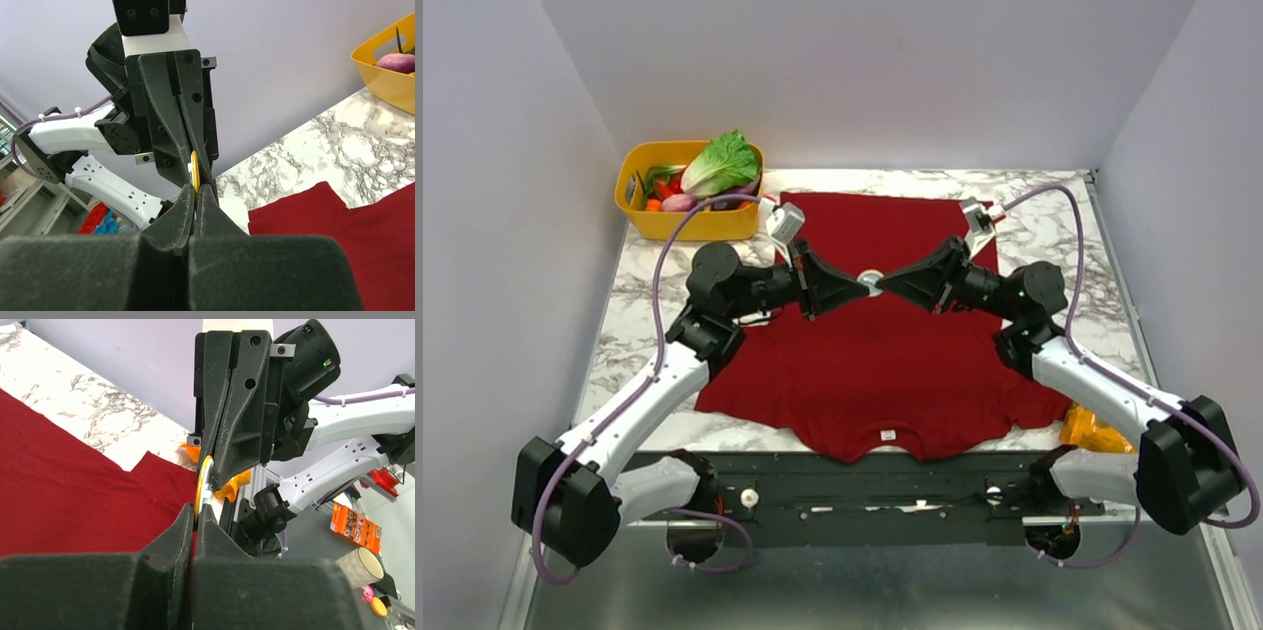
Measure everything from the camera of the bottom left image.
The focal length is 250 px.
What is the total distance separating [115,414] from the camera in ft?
2.119

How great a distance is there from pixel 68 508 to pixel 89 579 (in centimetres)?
46.2

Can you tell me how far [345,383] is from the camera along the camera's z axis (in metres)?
0.665

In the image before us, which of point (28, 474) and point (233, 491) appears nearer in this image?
point (28, 474)

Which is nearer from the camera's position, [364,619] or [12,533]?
[12,533]

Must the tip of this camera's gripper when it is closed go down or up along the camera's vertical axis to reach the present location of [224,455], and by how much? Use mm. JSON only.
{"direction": "up", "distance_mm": 32}

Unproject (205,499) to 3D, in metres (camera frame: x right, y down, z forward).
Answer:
(-0.002, 0.012, 0.143)

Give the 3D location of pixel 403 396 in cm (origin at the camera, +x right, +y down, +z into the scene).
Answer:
(28.2, -11.8, 36.6)

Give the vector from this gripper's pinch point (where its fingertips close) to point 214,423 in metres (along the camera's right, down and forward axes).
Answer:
(0.010, -0.055, 0.020)

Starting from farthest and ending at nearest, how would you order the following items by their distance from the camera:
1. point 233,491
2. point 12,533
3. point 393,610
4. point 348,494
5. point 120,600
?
point 348,494, point 393,610, point 233,491, point 12,533, point 120,600

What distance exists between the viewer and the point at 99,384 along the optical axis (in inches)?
27.20

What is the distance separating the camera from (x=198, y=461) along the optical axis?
0.521ft

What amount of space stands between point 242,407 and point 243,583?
15.6cm

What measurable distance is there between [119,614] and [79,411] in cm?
65.0

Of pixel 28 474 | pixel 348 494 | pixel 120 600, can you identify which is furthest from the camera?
pixel 348 494

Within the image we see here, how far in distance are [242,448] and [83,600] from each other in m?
0.188

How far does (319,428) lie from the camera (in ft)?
1.103

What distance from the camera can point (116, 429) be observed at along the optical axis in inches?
24.26

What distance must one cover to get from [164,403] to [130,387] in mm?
114

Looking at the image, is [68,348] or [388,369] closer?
[388,369]

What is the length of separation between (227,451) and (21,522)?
38.1 centimetres

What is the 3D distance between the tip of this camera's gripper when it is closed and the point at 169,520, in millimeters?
387

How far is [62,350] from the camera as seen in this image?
744 millimetres

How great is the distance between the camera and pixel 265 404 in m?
0.205

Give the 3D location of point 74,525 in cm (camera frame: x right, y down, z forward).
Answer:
(-22.5, 7.9, 42.2)

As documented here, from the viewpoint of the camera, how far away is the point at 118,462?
554 millimetres

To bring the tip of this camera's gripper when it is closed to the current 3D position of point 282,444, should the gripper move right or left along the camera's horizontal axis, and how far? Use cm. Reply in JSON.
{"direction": "right", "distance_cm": 9.7}
